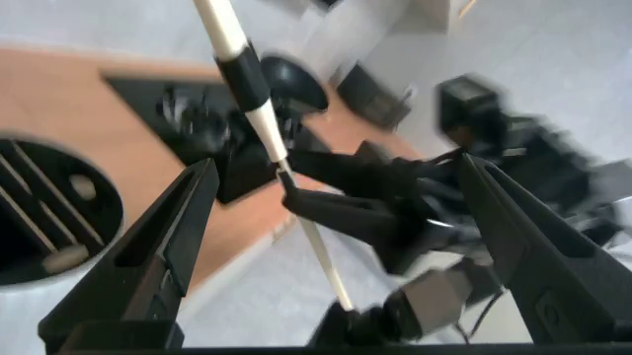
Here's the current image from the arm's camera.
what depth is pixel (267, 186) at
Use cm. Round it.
approximately 80cm

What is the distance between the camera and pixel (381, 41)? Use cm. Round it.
approximately 174cm

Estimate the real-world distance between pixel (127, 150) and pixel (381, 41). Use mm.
approximately 1527mm

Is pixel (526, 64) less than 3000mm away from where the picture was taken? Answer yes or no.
yes

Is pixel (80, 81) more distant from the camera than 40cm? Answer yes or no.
yes

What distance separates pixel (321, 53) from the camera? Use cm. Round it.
approximately 141cm

